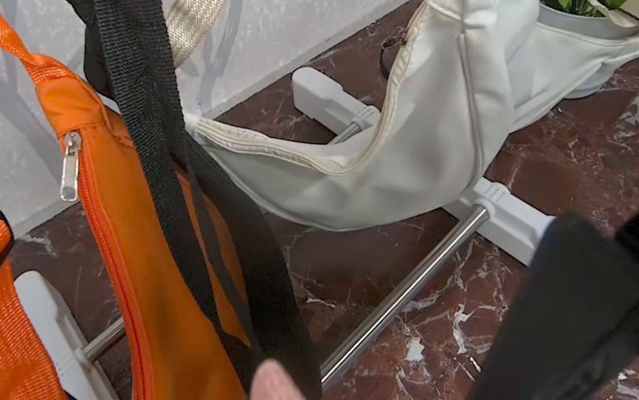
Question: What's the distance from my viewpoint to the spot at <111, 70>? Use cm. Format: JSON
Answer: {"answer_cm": 20.2}

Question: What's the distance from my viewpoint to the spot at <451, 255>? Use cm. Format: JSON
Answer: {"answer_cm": 50.2}

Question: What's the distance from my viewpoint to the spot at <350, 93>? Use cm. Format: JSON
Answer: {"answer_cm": 65.3}

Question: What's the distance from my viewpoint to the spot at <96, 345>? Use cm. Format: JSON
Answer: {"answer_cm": 43.0}

